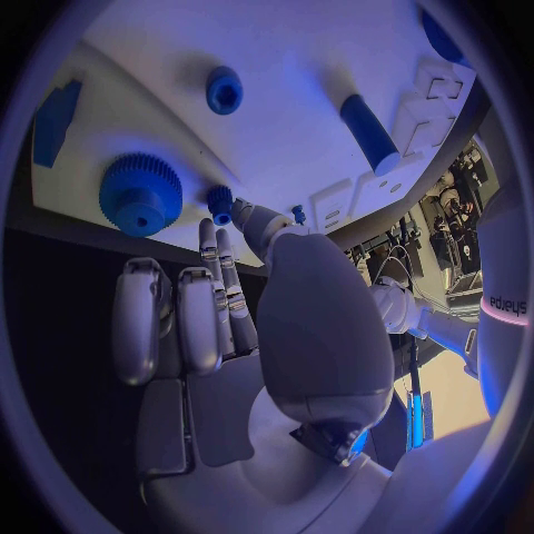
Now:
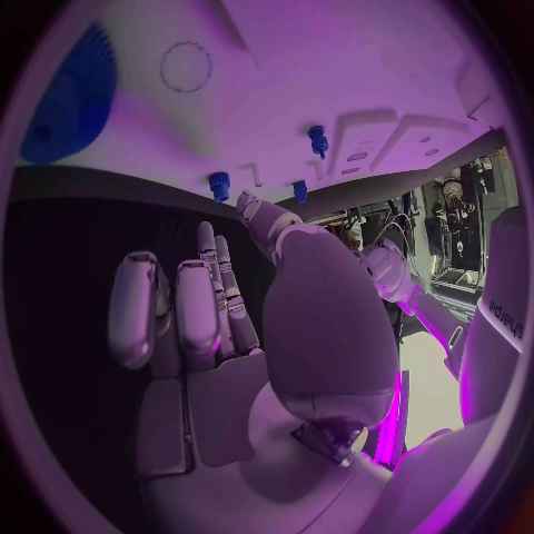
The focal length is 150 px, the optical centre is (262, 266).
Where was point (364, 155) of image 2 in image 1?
[337, 212]
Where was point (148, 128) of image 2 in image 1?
[192, 221]
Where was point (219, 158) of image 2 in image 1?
[234, 235]
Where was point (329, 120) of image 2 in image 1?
[305, 199]
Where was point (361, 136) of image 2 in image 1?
[328, 203]
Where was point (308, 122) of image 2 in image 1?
[290, 205]
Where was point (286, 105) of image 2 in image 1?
[273, 201]
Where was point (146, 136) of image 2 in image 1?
[190, 225]
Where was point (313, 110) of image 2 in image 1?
[291, 199]
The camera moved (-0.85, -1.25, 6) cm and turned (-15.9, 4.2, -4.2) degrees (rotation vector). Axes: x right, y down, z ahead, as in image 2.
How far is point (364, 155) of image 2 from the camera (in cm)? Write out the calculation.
In image 1: (337, 212)
Lens distortion: too large to triangulate
Estimated depth ≈ 12.9 cm
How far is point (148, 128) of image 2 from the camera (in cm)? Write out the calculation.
In image 1: (192, 221)
Lens distortion: too large to triangulate
Estimated depth ≈ 6.0 cm
